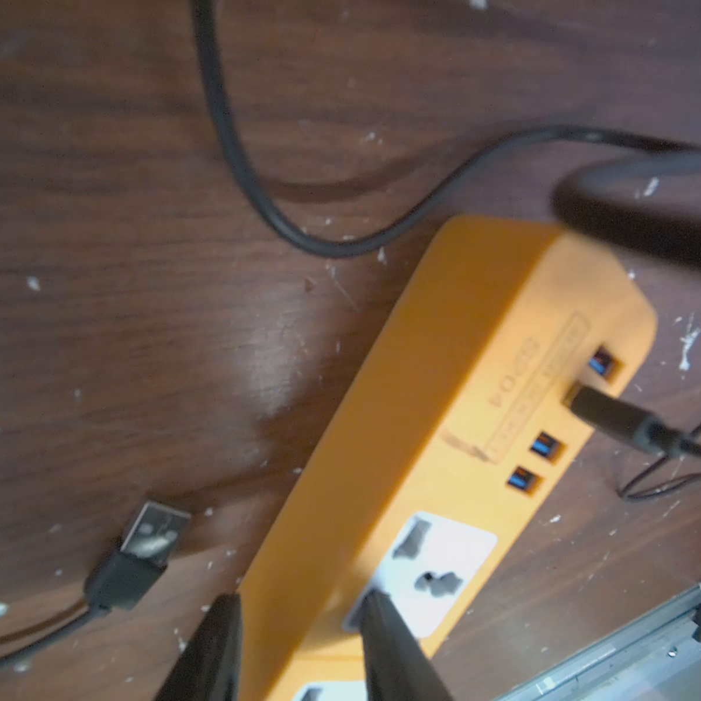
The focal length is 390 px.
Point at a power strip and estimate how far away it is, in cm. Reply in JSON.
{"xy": [435, 375], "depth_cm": 8.9}
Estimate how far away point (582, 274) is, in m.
0.083
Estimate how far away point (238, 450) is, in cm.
10.3
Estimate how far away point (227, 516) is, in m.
0.108
